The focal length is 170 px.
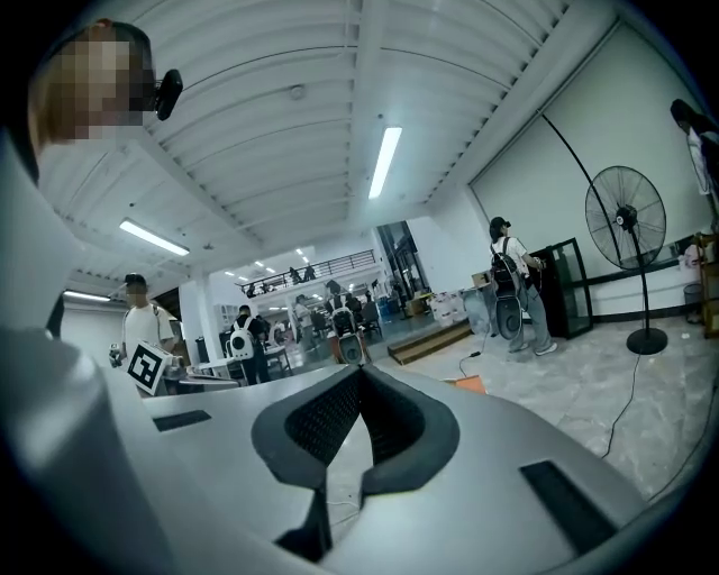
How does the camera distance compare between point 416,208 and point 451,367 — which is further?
point 416,208

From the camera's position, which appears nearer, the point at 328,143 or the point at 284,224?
the point at 328,143

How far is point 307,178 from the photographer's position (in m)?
2.07

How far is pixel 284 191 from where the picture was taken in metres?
2.17

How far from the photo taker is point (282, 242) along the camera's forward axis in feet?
10.82

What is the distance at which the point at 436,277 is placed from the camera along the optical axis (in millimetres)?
4373

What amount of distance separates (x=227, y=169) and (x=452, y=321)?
14.261 ft

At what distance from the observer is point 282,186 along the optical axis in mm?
2069

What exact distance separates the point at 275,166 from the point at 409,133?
1716 mm

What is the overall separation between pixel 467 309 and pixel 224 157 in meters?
4.07

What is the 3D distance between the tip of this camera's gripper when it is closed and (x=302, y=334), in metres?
4.89

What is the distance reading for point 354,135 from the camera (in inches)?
62.16

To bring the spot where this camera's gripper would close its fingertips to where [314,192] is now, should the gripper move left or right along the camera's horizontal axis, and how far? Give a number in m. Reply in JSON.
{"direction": "left", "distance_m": 0.707}

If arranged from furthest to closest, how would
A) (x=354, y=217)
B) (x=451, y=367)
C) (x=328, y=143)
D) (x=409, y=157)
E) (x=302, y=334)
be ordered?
(x=302, y=334), (x=354, y=217), (x=409, y=157), (x=451, y=367), (x=328, y=143)

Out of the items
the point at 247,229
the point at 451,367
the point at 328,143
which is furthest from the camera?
the point at 247,229

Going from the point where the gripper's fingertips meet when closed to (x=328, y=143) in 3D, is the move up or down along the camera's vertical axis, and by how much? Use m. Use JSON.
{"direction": "up", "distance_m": 1.645}

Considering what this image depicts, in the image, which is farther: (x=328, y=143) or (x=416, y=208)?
(x=416, y=208)

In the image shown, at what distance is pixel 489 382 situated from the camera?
129.5cm

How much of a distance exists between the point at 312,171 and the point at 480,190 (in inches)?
111.24

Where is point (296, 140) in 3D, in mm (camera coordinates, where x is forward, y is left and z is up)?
(1455, 690, 1513)

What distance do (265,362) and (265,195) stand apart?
258.2 centimetres

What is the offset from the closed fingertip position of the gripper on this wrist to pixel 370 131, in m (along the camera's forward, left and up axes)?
(1.479, -0.123, 1.781)

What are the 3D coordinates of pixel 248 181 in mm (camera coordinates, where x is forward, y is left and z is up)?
(1733, 1404, 1262)

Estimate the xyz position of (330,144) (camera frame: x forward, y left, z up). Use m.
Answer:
(1.647, 0.340, 1.596)

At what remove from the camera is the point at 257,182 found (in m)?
1.82

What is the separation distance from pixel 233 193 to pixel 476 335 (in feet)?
14.30

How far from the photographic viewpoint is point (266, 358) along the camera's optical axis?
8.070 feet
